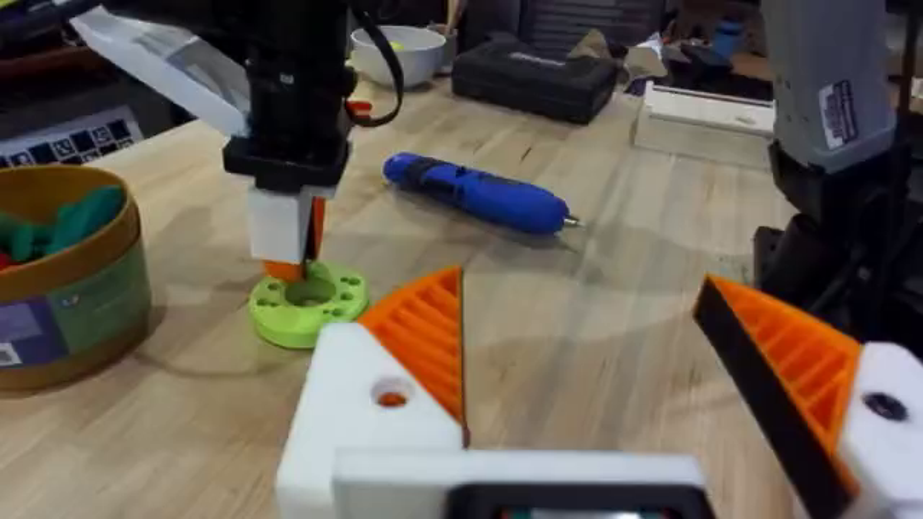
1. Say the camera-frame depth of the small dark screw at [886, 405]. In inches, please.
About 6.2 in
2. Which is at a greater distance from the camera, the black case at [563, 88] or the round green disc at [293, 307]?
The black case
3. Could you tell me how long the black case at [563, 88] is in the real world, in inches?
About 9.7 in
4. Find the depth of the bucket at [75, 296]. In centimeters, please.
About 31.2 cm
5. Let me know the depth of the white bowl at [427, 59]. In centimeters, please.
About 82.3 cm
